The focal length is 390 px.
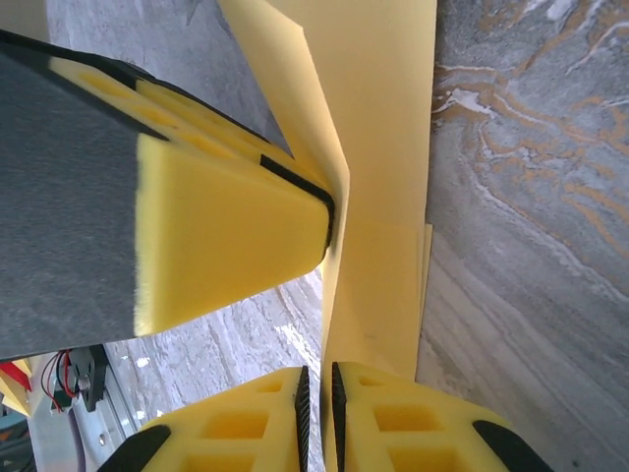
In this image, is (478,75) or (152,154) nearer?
(152,154)

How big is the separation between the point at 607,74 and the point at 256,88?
0.11 metres

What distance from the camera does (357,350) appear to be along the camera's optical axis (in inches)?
3.75

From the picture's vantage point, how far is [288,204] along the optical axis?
7.5 centimetres

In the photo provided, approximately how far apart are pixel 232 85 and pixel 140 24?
0.365 ft

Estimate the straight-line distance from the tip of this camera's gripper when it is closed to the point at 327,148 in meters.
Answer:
0.06

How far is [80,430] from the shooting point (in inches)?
15.77

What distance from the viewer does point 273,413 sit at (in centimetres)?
6.7

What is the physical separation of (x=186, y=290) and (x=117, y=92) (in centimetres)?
4.1

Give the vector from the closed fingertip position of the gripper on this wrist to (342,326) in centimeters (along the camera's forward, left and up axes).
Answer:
(0.2, -0.6, 1.3)

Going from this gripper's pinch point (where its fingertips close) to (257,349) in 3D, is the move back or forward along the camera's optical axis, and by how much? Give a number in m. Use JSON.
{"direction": "forward", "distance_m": 0.058}

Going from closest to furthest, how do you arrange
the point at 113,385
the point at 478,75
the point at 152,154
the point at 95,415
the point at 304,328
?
1. the point at 152,154
2. the point at 478,75
3. the point at 304,328
4. the point at 113,385
5. the point at 95,415

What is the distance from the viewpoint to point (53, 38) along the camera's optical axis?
38.4 cm

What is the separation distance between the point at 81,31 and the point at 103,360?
27.1 cm

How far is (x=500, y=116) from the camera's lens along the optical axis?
0.260 feet

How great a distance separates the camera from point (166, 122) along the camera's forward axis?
3.00 inches

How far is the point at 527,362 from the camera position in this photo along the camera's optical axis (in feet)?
0.26

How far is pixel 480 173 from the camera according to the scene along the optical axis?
0.273 feet

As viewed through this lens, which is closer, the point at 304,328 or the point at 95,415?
the point at 304,328

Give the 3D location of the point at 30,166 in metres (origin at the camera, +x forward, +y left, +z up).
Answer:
(0.062, 0.046, 0.011)

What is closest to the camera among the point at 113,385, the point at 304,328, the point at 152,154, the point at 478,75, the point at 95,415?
the point at 152,154

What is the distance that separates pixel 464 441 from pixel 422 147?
59 mm

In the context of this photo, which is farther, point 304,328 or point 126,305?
point 304,328

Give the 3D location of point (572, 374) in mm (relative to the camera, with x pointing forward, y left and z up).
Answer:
(73, -49, -26)

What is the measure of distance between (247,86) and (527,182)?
0.11 m

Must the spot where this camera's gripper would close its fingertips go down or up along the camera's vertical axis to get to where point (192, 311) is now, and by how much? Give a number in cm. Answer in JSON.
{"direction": "up", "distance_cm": 2.2}

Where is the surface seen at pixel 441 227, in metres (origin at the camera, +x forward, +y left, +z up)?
(0.091, -0.030, 0.002)
